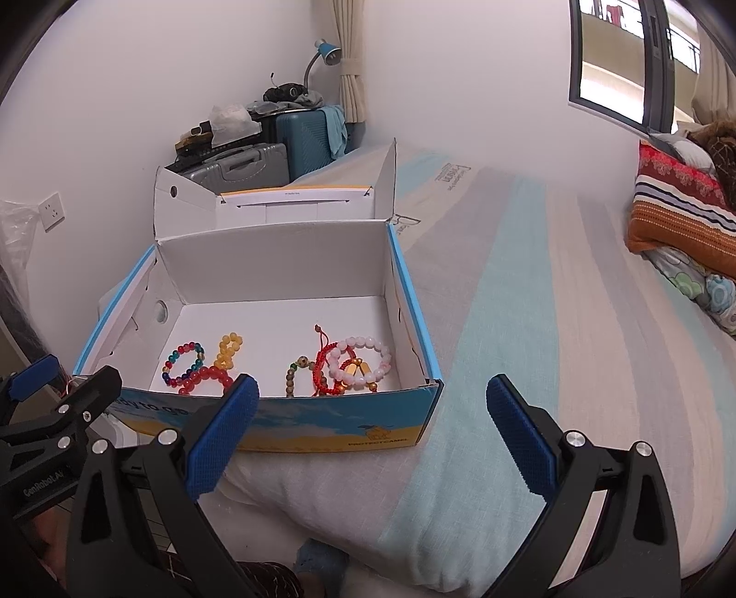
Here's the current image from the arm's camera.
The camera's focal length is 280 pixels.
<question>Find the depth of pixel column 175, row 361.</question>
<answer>The depth is 30.0 centimeters.</answer>
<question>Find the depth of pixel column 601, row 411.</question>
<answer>The depth is 24.8 centimeters.</answer>
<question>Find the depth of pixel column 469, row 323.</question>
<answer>The depth is 37.4 centimeters.</answer>
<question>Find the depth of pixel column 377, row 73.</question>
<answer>The depth is 103.7 centimeters.</answer>
